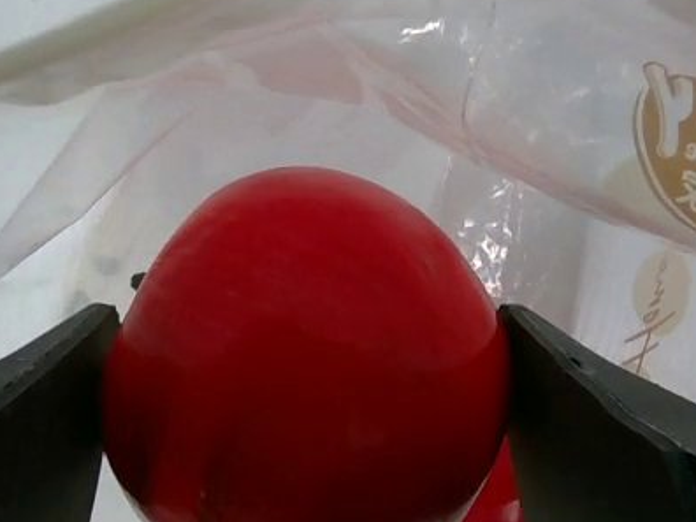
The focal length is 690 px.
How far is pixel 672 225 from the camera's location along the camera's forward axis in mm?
275

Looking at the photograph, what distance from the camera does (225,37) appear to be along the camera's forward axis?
29.3cm

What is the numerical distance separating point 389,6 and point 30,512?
24.2cm

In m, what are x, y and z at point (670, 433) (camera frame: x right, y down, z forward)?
(0.040, 0.021, 0.086)

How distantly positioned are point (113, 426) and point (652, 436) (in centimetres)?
8.5

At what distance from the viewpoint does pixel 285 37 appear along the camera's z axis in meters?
0.291

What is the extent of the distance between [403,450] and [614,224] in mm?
199

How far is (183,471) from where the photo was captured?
0.361ft

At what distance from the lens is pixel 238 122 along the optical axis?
294 millimetres

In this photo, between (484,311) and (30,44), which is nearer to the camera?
(484,311)

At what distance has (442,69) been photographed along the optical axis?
28.2 cm

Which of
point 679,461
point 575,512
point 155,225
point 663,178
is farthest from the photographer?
point 155,225

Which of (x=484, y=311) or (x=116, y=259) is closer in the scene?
(x=484, y=311)

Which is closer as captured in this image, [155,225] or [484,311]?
[484,311]

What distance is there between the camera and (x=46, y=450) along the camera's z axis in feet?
0.351

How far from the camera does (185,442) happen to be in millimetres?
109

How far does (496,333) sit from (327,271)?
0.122 feet

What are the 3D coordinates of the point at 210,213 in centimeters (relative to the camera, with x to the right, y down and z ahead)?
(-2.5, -0.8, 12.2)

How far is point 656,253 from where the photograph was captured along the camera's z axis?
0.904ft

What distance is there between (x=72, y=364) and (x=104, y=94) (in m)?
0.210

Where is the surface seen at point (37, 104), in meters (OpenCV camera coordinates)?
(-0.139, -0.070, 0.299)

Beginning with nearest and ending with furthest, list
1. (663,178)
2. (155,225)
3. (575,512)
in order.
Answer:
(575,512) < (663,178) < (155,225)

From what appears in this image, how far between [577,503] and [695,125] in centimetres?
21.4
